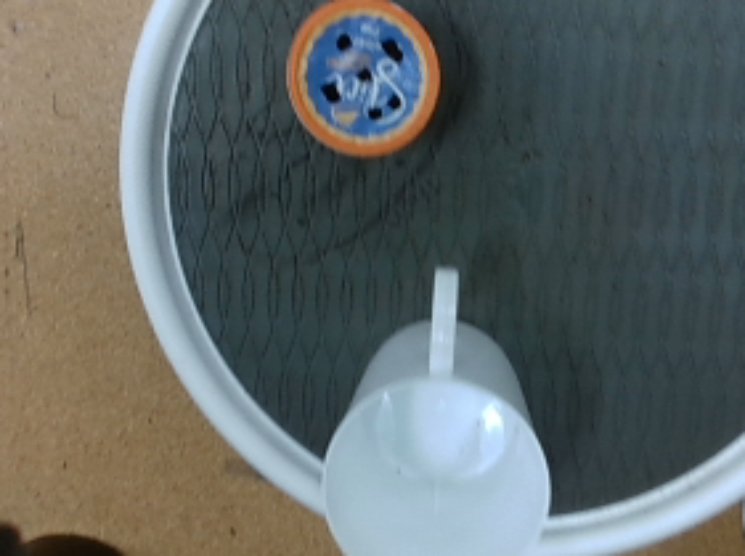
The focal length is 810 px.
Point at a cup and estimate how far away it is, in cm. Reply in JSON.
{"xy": [438, 483], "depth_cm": 32.4}
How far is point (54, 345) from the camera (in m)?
0.526
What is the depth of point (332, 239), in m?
0.328
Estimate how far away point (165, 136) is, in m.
0.318
